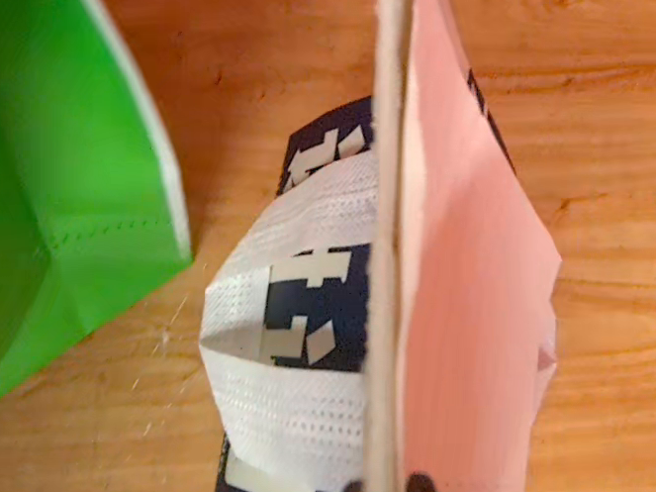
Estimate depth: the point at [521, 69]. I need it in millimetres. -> It's roughly 366 millimetres from the lens.
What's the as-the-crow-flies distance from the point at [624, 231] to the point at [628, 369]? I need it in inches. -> About 2.6 inches.
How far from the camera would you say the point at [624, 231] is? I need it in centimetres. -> Roughly 34.5 centimetres.
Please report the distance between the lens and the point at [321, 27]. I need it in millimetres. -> 370 millimetres, roughly.
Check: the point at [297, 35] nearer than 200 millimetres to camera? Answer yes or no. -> no
